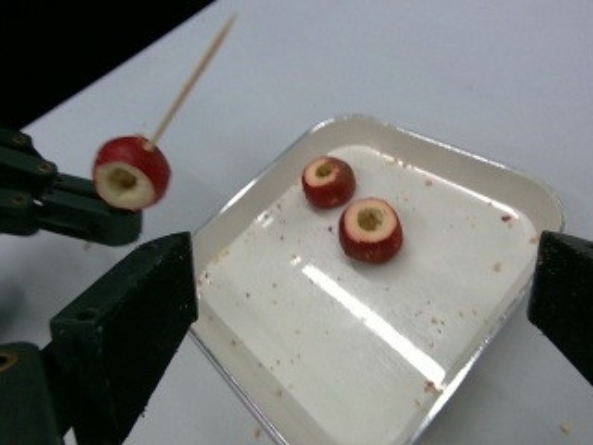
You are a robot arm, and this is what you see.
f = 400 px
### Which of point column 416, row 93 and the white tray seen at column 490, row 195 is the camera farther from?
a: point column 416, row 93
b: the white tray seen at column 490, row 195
a

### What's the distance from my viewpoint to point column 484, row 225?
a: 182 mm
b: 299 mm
a

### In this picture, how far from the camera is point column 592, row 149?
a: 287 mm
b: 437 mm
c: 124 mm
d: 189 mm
d

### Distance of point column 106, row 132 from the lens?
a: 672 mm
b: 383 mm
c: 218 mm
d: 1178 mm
b

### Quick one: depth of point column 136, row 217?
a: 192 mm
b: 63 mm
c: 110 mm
a

